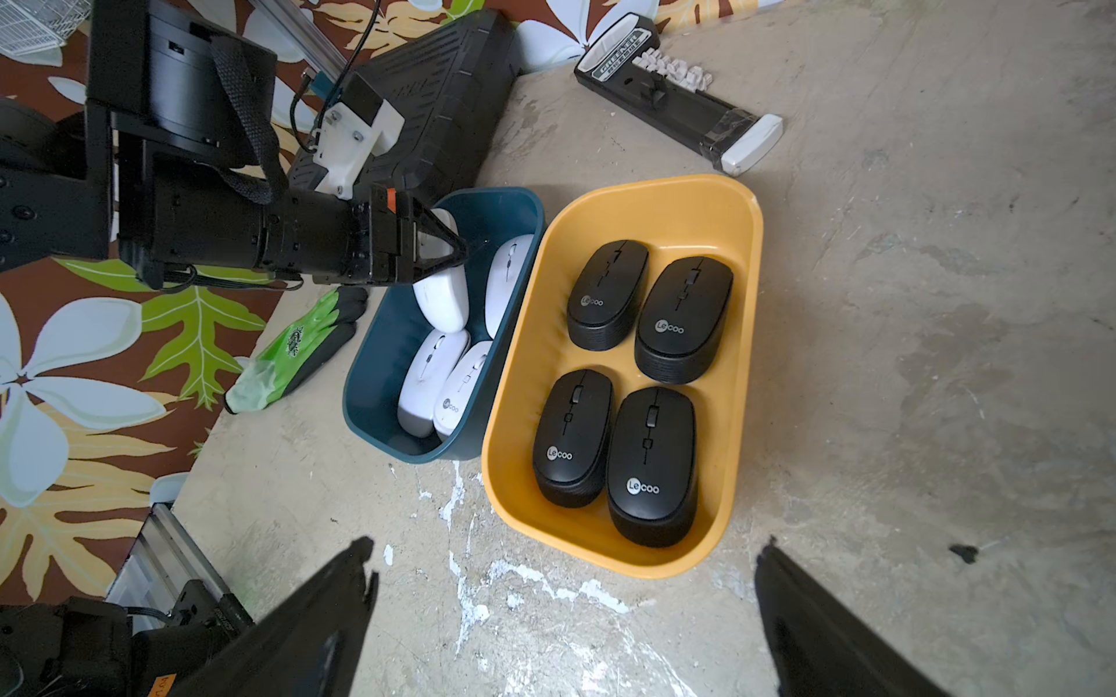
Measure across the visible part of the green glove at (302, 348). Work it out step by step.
Actual size ~ 24.6 cm
Opposite edges: (229, 411), (367, 293)
Size in pixels = sqrt((367 - 229)**2 + (411 - 293)**2) = 182 px
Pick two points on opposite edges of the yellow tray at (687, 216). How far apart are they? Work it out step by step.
Actual size ~ 24.6 cm
Opposite edges: (594, 562), (653, 180)
Size in pixels = sqrt((653 - 594)**2 + (562 - 180)**2) = 387 px
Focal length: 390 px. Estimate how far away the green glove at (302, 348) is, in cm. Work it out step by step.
Depth = focal length * actual size / size in pixels = 390 * 24.6 / 182 = 52.7 cm
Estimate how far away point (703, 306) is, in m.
0.277
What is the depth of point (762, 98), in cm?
35.5
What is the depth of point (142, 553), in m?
0.561
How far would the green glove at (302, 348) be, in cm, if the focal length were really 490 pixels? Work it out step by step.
Depth = focal length * actual size / size in pixels = 490 * 24.6 / 182 = 66.2 cm
